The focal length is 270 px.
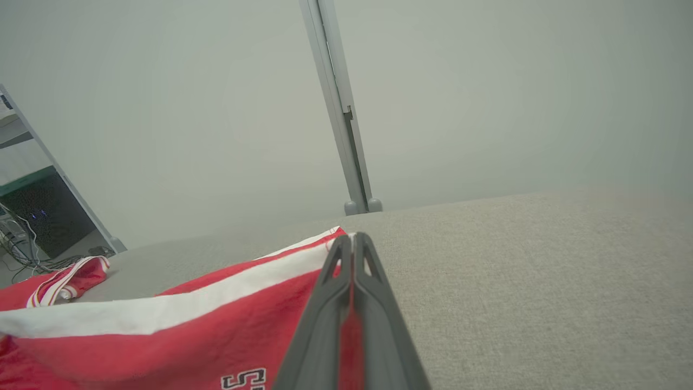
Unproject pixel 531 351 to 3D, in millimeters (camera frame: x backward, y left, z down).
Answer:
(-201, -143, 104)

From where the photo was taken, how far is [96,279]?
1.530 ft

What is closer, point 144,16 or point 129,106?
point 144,16

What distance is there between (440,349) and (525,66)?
630mm

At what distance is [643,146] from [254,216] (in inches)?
41.64

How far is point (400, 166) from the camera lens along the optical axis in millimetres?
723

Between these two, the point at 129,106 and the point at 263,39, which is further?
the point at 129,106

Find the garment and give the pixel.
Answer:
[189, 331]

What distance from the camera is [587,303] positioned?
0.23 meters

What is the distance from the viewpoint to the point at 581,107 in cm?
58.0

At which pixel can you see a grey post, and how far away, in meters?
[341,136], 0.711 meters

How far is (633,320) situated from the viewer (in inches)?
7.99

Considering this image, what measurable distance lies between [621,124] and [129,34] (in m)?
1.20

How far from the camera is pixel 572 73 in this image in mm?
551

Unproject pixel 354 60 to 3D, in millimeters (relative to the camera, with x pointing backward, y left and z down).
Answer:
(-608, -19, -358)

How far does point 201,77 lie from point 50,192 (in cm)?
196.5

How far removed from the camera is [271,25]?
23.51 inches

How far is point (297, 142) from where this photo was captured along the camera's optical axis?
2.405 ft

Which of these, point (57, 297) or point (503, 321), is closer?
point (503, 321)
